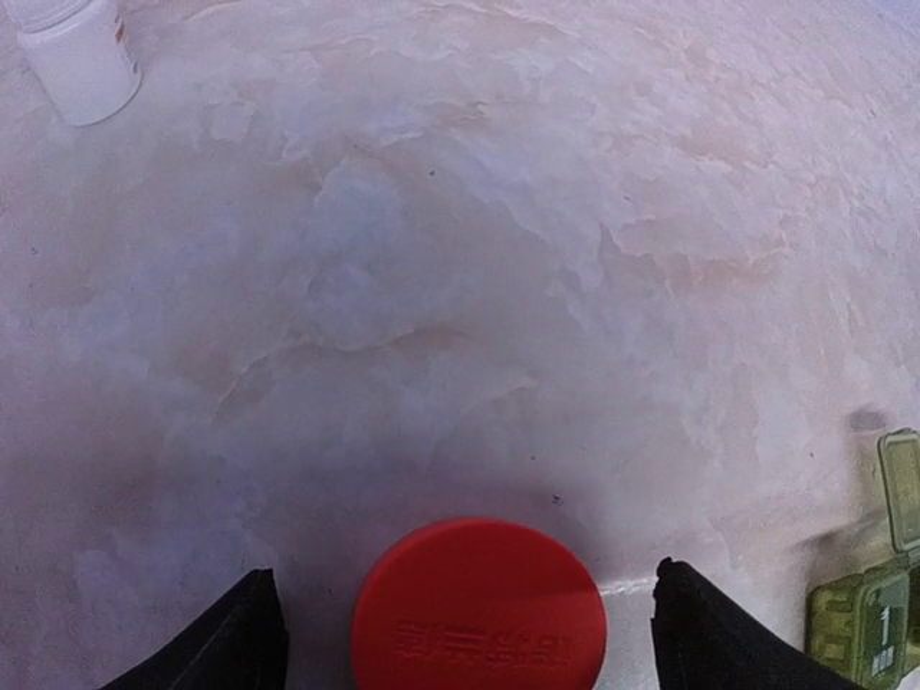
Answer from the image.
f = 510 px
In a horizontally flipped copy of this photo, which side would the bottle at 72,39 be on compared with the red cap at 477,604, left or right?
right
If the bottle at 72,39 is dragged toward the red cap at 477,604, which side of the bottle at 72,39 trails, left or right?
left
